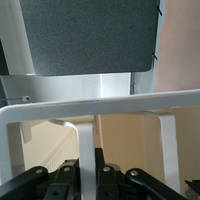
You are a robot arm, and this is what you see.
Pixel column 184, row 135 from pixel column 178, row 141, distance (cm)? 1.2 cm.
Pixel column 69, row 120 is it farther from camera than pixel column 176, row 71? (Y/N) N.
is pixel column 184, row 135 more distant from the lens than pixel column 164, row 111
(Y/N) Y.
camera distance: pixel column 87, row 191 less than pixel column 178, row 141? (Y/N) Y.
